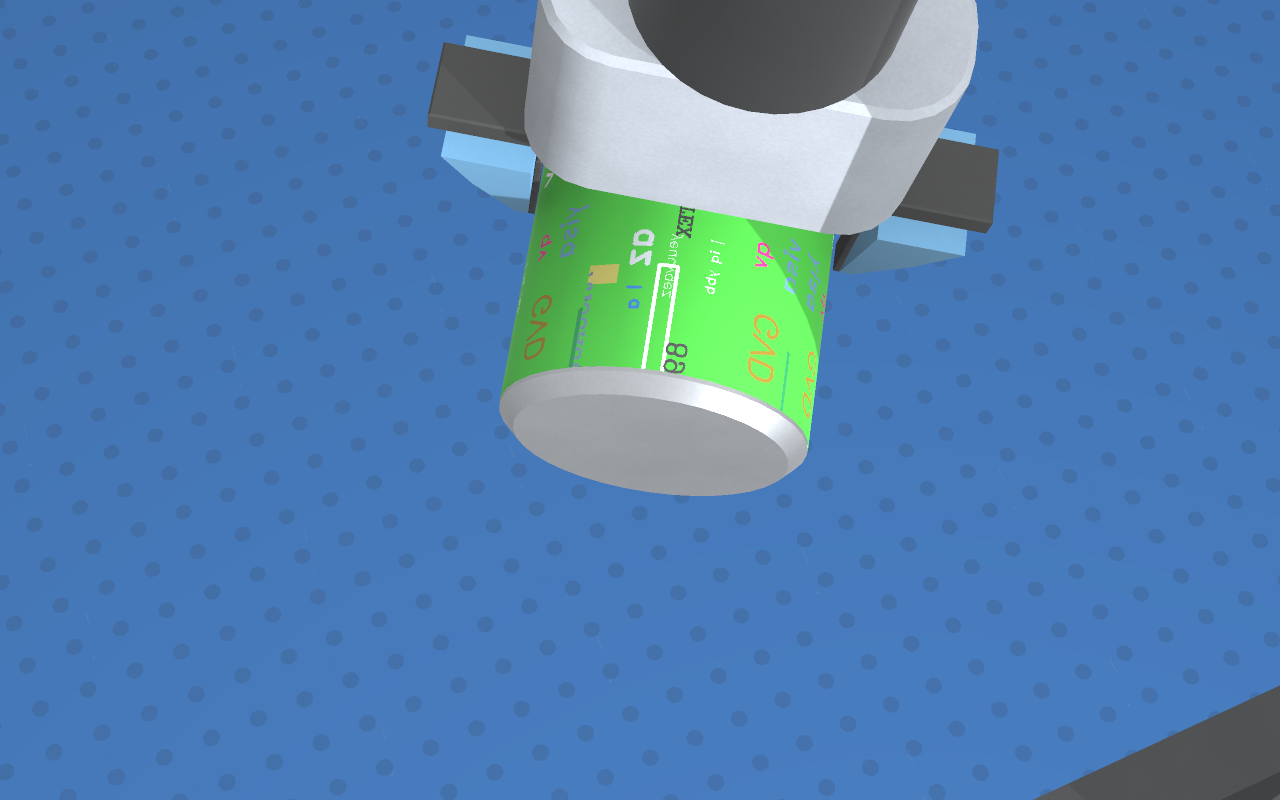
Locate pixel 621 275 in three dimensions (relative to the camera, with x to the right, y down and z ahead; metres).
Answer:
(-0.004, -0.028, 0.405)

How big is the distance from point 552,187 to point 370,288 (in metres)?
1.167

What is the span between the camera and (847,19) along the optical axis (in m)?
0.305

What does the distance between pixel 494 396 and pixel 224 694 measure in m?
0.331

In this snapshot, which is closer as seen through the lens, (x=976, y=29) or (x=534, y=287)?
(x=976, y=29)

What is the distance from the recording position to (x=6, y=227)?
63.01 inches

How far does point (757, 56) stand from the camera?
0.315 metres

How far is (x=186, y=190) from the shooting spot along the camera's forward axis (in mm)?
1620

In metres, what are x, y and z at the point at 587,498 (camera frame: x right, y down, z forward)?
(-0.043, 0.081, 1.491)

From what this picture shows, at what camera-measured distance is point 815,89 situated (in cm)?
32.6

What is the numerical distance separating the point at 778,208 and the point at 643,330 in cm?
4.2

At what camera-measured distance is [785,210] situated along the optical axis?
0.380 meters

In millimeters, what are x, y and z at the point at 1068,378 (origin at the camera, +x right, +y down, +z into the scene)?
(368, -18, 1548)

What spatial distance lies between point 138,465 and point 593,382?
1175 mm

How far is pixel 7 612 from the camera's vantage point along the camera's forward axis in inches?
56.71

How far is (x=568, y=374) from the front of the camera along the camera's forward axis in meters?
0.401

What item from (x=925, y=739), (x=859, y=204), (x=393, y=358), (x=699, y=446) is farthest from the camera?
(x=393, y=358)

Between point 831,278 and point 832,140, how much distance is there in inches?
49.07

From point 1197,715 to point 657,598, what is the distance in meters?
0.434

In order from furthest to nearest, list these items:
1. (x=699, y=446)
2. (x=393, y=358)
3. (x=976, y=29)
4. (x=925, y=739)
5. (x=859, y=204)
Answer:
(x=393, y=358), (x=925, y=739), (x=699, y=446), (x=859, y=204), (x=976, y=29)

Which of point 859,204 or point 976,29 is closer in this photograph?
point 976,29

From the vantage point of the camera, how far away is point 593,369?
1.305ft

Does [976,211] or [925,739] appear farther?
[925,739]
